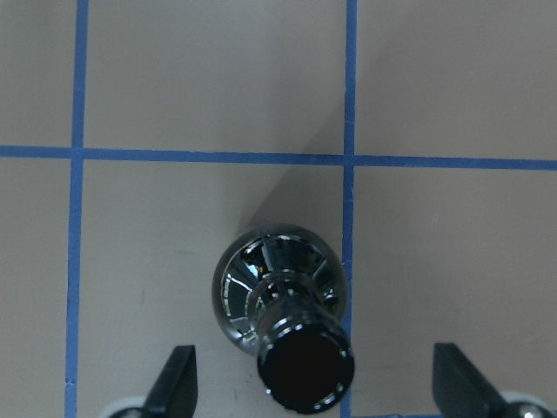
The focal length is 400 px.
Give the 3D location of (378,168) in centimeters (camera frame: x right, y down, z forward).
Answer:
(8.8, -3.7, 37.1)

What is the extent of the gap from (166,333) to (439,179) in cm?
28.5

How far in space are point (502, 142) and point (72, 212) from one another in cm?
39.8

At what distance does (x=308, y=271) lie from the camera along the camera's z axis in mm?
203

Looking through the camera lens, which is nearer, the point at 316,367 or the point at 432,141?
the point at 316,367

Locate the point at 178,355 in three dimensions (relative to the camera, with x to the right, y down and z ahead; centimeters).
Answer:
(-3.6, 5.1, 13.8)

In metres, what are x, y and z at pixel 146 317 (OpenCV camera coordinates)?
(-0.119, 0.096, 0.353)

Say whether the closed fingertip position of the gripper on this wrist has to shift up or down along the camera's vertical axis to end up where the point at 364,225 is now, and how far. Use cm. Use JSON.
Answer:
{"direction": "up", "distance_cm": 4.2}

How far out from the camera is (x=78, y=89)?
349 millimetres

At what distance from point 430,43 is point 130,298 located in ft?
1.177

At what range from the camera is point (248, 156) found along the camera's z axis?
14.20 inches

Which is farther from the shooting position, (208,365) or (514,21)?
(514,21)

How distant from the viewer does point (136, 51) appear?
354mm

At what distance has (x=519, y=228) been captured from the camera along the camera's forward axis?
1.255ft

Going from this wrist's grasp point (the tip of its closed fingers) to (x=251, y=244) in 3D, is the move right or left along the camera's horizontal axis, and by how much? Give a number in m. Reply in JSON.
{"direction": "left", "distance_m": 0.029}

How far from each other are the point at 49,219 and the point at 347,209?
0.262 meters

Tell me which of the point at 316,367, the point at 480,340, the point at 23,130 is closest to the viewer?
the point at 316,367

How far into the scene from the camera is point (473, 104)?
379 mm

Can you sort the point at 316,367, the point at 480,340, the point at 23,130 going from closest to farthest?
the point at 316,367 → the point at 23,130 → the point at 480,340

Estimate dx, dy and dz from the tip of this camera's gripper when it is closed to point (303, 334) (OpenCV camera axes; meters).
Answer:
(-0.006, -0.022, -0.044)

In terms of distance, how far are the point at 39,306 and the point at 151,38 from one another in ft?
0.829

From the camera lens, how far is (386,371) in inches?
14.59

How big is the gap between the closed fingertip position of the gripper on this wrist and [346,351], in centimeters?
4.7

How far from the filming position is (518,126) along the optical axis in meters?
0.383

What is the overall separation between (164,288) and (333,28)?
0.920 ft

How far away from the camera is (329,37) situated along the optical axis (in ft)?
1.208
